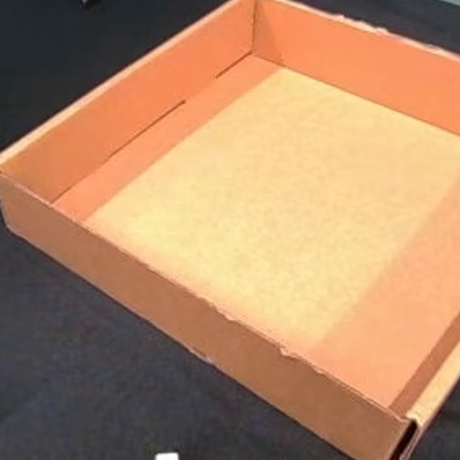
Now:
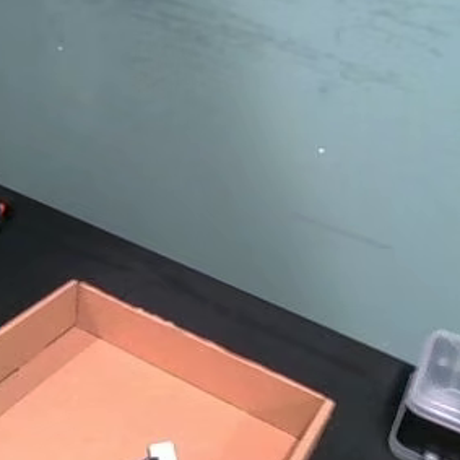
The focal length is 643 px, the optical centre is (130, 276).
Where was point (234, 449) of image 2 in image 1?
out of view
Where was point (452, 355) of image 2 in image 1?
out of view
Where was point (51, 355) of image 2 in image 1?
[224, 86]
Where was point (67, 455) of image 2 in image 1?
[254, 192]
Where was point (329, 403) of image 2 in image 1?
out of view
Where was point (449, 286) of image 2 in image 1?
out of view
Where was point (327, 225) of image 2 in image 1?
out of view
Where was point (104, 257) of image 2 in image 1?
out of view
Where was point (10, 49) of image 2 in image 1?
out of view
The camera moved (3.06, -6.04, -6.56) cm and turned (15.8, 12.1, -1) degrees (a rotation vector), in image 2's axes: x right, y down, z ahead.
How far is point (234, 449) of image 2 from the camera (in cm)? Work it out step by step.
In image 1: out of view, so can't triangulate
Estimated depth ≈ 40.3 cm
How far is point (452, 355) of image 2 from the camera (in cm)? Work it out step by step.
In image 1: out of view, so can't triangulate
Estimated depth ≈ 42.6 cm
